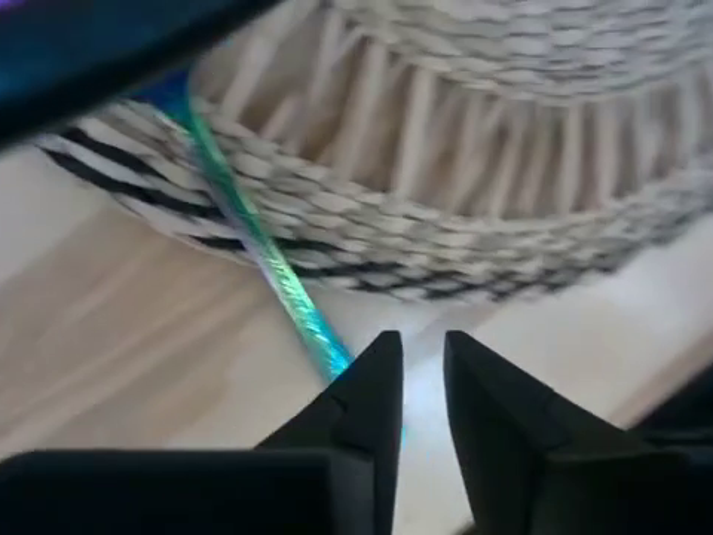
Guess how far the spot at <302, 302> is from the lens.

15.0 centimeters.

What's the depth of the spot at <266, 39> in this frame?

11.3 centimeters.

At what distance from the camera does the spot at <299, 94> appear?

12.1 centimeters.

